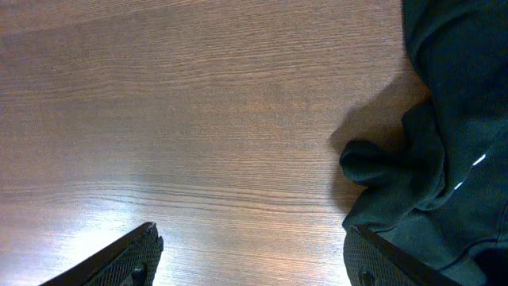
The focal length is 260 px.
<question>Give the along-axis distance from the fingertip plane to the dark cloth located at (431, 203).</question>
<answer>About 119 mm, forward only.</answer>
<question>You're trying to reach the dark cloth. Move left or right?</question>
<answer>Confirmed: right.</answer>
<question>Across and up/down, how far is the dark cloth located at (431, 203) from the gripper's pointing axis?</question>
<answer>You'd move 164 mm right and 78 mm down.</answer>
